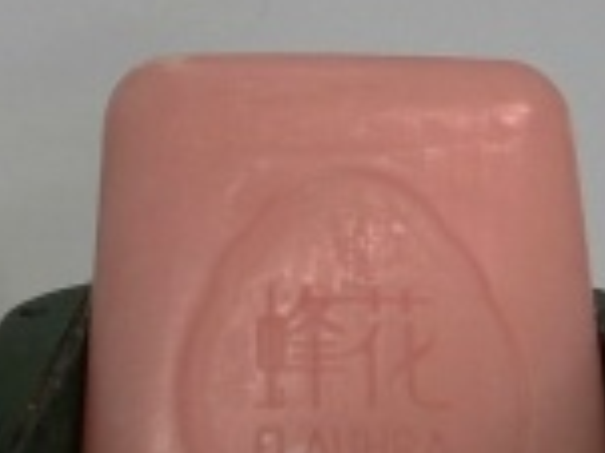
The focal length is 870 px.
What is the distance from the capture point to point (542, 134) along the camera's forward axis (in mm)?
91

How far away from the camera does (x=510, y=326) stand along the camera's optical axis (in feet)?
0.27

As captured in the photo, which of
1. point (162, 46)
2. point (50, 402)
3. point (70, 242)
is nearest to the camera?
point (50, 402)

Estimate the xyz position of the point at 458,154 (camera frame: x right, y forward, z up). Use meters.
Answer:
(0.015, 0.088, 0.007)

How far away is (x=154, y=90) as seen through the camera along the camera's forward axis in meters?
0.09

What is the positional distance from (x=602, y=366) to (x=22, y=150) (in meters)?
0.17

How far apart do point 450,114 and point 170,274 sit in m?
0.03

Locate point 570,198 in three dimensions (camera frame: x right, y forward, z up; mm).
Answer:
(27, 91, 3)

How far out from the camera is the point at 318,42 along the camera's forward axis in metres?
0.25

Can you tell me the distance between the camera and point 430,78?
3.60 inches

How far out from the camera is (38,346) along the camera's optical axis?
81mm

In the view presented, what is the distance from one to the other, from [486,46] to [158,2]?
0.313ft

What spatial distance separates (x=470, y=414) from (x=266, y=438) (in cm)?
1.9

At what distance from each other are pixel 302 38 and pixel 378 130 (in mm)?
170

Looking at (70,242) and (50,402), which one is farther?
(70,242)

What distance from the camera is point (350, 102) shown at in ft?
0.29

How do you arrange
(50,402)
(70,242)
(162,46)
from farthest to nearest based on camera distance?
(162,46) → (70,242) → (50,402)

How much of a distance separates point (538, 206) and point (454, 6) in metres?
0.19

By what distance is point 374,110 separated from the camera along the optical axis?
89 millimetres

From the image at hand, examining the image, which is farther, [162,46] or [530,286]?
[162,46]

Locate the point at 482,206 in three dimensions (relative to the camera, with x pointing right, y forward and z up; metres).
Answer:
(0.017, 0.087, 0.002)

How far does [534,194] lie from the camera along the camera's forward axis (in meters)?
0.09
